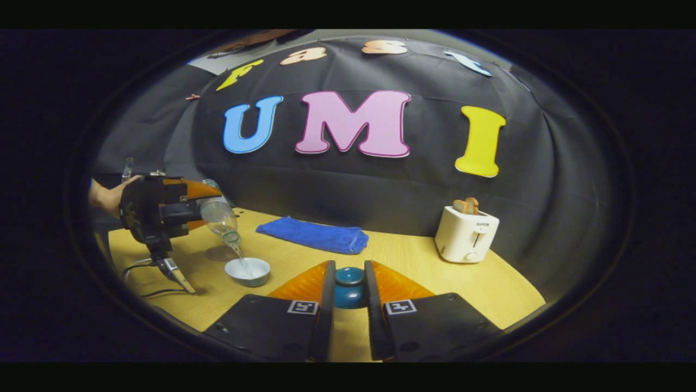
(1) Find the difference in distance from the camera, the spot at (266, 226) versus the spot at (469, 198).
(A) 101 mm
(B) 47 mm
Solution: A
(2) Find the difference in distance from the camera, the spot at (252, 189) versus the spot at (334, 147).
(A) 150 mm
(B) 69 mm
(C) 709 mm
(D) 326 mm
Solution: A
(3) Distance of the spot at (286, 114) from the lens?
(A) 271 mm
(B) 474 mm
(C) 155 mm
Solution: B
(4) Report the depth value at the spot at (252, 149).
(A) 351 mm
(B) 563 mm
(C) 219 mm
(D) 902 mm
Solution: B
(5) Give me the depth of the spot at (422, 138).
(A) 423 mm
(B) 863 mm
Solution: A
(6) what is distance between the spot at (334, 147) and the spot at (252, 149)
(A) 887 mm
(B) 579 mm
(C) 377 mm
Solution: C
